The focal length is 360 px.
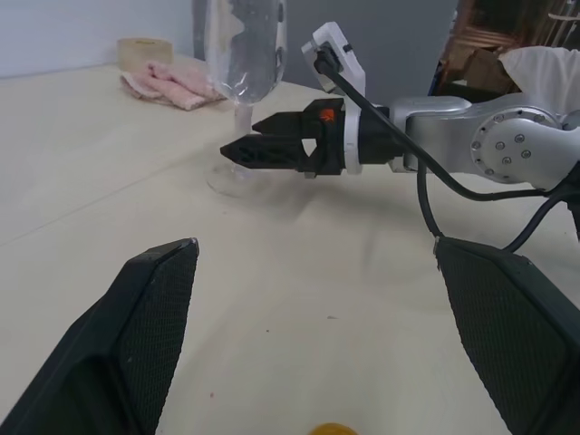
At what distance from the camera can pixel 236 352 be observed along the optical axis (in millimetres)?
205

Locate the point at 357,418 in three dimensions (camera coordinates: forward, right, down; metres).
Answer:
(0.182, 0.035, 0.102)

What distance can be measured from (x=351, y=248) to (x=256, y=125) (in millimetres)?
148

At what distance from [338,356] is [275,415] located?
52mm

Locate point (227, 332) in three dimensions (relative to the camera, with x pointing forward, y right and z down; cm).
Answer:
(21.5, -3.7, 6.8)

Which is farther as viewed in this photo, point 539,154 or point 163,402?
point 539,154

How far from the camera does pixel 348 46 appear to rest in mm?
265

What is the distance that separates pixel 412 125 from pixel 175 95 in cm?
36.9

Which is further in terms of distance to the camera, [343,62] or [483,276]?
[343,62]

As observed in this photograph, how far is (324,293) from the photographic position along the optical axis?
250mm

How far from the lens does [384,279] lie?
10.53 inches

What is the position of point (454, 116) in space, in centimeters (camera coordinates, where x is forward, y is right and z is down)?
(26.6, 12.4, -7.7)

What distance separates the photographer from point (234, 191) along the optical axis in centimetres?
33.7

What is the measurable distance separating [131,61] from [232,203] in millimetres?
440

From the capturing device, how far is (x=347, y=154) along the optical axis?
0.964 feet

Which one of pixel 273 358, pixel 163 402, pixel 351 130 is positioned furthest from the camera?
pixel 351 130

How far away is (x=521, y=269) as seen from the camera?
0.238ft

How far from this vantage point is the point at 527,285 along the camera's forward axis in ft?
0.22

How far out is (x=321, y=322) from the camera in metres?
0.23

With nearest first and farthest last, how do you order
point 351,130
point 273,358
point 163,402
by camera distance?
point 163,402
point 273,358
point 351,130

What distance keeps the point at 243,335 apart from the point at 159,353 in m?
0.15

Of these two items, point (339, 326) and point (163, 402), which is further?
point (339, 326)

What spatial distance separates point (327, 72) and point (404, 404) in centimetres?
22.0
